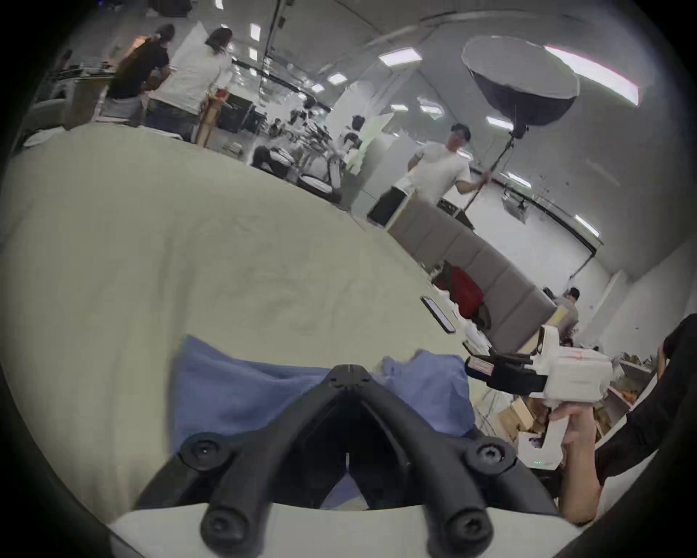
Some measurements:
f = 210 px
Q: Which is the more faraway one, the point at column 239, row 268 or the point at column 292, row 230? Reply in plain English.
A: The point at column 292, row 230 lies farther out.
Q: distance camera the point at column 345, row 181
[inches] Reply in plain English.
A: Estimated at 140.2 inches.
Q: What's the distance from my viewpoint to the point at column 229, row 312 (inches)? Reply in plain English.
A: Looks like 8.4 inches.
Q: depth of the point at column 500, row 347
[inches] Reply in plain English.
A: Around 29.3 inches.
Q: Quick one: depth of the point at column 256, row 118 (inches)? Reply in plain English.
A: It's about 196.5 inches away.
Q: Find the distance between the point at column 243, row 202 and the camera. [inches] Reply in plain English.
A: It's roughly 18.1 inches from the lens.
